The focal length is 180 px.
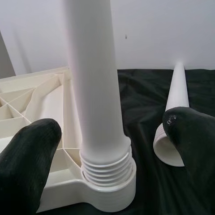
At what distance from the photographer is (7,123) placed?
308 millimetres

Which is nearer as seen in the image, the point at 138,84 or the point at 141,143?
the point at 141,143

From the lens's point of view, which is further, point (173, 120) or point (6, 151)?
point (173, 120)

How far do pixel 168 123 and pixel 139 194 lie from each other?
13.8cm

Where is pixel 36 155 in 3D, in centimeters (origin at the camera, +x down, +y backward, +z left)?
(1.9, -6.9, 2.8)

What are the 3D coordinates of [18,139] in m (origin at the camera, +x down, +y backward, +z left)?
(0.013, -0.070, 0.036)

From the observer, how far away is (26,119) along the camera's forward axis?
0.329m

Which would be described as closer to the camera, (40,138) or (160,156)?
(40,138)

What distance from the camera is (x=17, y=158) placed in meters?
0.062

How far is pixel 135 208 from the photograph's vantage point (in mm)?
188

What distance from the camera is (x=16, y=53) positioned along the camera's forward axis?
0.660m

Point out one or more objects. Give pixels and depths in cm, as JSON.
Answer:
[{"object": "loose leg", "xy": [175, 98], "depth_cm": 34.2}]

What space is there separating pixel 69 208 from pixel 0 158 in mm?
164

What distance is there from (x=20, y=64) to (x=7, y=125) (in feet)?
1.453

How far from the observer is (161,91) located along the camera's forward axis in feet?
1.452

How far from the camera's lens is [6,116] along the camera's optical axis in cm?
35.8

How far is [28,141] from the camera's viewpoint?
0.070m
